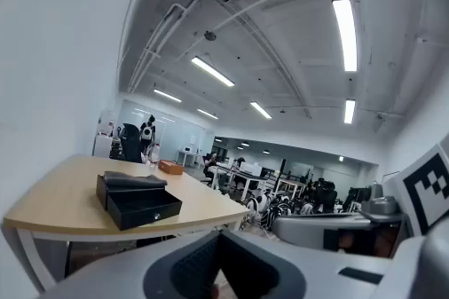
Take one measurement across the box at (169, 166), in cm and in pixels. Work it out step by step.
Real size ≈ 23.4 cm
Edges: (159, 163), (182, 171)
Apparent size = sqrt((182 - 159)^2 + (171 - 163)^2) = 24 px
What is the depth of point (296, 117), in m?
4.706
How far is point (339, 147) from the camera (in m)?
3.808
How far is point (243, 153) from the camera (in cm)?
554.5
